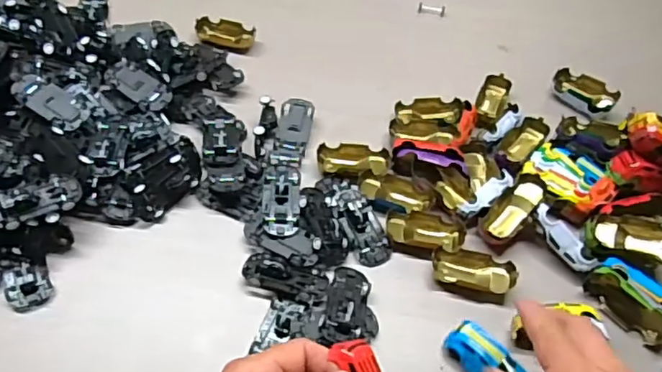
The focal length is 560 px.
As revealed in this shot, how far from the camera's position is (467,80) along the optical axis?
57.8cm

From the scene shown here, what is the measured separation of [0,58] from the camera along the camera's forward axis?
18.99 inches

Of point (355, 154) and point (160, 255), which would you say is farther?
point (355, 154)

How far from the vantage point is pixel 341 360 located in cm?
32.7

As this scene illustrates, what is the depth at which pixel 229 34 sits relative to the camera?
0.59 metres

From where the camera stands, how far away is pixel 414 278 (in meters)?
0.44

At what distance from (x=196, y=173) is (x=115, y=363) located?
0.17m

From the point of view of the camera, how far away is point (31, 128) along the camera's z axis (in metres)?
0.46

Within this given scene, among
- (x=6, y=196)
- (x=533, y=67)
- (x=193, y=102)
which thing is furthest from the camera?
(x=533, y=67)

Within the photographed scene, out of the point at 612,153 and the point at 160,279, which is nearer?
the point at 160,279

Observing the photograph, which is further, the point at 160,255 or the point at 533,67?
the point at 533,67

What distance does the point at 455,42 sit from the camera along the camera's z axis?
0.62 meters

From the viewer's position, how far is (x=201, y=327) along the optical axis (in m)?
0.41

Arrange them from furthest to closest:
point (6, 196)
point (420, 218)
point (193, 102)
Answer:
point (193, 102)
point (420, 218)
point (6, 196)

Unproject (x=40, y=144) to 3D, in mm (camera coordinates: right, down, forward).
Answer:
(-235, -33, 455)

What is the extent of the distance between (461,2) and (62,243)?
0.51m

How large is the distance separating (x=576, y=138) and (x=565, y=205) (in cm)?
7.6

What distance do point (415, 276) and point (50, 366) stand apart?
0.27 m

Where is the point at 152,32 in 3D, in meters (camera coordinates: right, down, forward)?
(-0.180, -0.155, 0.568)

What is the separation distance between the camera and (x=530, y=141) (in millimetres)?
535

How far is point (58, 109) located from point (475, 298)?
0.37 metres

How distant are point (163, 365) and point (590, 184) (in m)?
0.37

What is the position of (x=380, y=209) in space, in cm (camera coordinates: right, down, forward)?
(4.1, 1.9, 46.5)
